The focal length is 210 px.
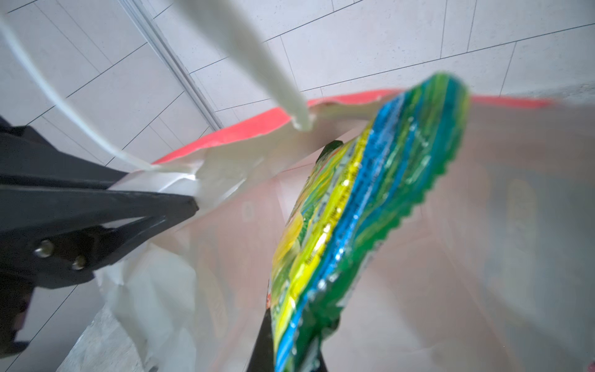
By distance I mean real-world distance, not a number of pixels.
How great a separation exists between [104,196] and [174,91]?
65.0 cm

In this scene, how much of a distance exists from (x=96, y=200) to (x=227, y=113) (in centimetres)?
65.3

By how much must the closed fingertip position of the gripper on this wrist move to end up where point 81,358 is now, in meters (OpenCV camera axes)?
(-0.403, 0.238, 0.311)

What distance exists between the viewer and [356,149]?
6.2 cm

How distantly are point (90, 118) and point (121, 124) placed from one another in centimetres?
5.9

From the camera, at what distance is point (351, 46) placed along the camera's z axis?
0.421 metres

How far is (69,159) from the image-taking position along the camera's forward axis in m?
0.109

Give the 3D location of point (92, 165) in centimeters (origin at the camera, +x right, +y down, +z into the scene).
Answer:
(-10.6, -1.8, 11.4)

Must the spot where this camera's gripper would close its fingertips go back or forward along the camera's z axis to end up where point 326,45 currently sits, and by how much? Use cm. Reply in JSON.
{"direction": "forward", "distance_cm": 34.3}

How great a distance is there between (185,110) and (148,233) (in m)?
0.647

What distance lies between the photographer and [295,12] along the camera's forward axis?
41.4 cm

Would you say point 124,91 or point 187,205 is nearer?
point 187,205

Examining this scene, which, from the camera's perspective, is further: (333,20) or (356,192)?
(333,20)

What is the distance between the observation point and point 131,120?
54.7 cm

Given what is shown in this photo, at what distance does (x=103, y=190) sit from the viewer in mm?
107

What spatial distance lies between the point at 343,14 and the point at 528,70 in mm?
322

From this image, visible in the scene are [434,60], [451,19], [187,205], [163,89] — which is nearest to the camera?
[187,205]

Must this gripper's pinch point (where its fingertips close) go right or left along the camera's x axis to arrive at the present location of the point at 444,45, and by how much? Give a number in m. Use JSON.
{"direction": "right", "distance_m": 0.277}

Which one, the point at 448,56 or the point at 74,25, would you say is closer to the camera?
the point at 448,56

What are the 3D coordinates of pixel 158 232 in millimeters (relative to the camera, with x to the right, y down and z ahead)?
(-78, 18, 127)

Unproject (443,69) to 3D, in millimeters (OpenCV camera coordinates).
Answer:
(292, -228, 389)

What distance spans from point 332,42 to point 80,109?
571 millimetres

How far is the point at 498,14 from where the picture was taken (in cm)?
31.8

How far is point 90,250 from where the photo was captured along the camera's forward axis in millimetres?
123

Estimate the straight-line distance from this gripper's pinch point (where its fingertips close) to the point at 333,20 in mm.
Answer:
491

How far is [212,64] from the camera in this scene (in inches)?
22.67

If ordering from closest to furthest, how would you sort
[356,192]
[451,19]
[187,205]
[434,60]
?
[356,192], [187,205], [451,19], [434,60]
